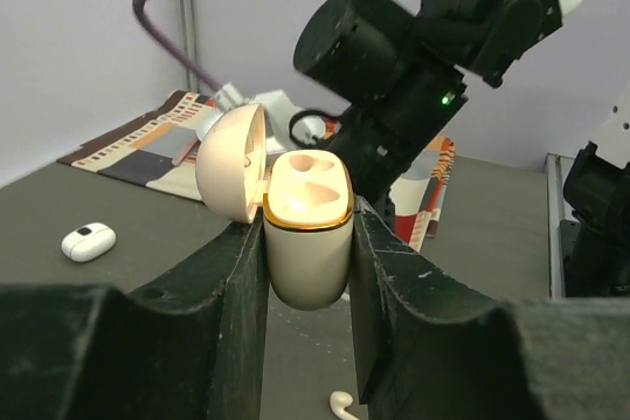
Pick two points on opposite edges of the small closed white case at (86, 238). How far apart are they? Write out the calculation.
Physical size ~ 4.2 cm
Opposite edges: (80, 226), (96, 258)
Size in pixels = sqrt((96 - 80)**2 + (258 - 226)**2) = 36 px
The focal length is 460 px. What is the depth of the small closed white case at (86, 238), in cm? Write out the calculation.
Distance = focal length * physical size / size in pixels = 460 * 4.2 / 36 = 53.7 cm
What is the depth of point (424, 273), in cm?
8.5
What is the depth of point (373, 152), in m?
0.33
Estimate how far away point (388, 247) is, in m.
0.10
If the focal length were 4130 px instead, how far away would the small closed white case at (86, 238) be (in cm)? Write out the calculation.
Distance = focal length * physical size / size in pixels = 4130 * 4.2 / 36 = 481.8 cm
